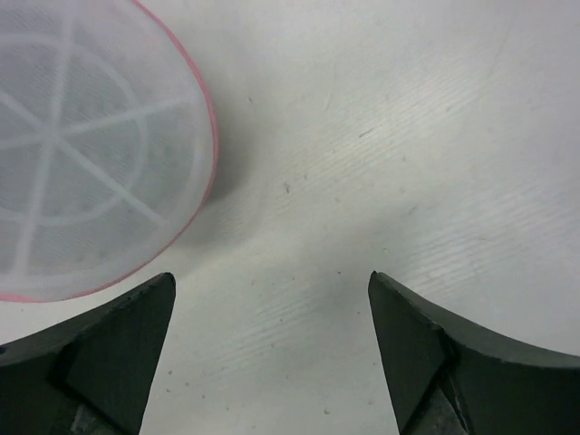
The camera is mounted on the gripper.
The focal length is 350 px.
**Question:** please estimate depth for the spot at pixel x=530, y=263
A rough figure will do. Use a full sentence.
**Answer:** The camera sees the spot at pixel x=530, y=263 at a depth of 217 millimeters.

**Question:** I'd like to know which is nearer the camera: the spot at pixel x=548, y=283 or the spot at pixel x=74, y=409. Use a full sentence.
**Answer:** The spot at pixel x=548, y=283 and the spot at pixel x=74, y=409 differ in depth, and the closer of them is the spot at pixel x=74, y=409.

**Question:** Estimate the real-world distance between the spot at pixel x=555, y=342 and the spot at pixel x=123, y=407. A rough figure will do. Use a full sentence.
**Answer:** Between the spot at pixel x=555, y=342 and the spot at pixel x=123, y=407, the distance is 242 millimeters.

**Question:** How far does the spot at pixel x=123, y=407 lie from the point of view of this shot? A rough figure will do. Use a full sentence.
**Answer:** The spot at pixel x=123, y=407 appears at a camera distance of 101 millimeters.

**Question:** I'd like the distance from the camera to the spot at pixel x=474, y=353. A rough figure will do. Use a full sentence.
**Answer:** In camera coordinates, the spot at pixel x=474, y=353 has a depth of 71 millimeters.

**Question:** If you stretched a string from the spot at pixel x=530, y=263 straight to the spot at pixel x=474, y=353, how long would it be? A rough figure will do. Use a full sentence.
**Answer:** Measured in 3D, the distance from the spot at pixel x=530, y=263 to the spot at pixel x=474, y=353 is 183 millimeters.

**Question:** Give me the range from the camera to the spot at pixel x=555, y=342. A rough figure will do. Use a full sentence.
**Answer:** The spot at pixel x=555, y=342 lies at roughly 217 millimeters from the camera.

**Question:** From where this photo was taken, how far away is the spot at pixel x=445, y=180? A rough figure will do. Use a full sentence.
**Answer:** The distance between the lens and the spot at pixel x=445, y=180 is 224 millimeters.

